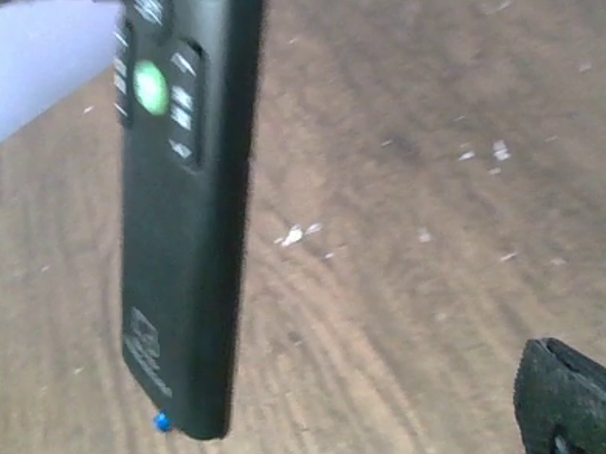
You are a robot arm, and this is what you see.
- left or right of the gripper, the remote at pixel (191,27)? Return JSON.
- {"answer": "left"}
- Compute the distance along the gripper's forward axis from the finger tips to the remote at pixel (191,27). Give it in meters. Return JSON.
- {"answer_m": 0.027}
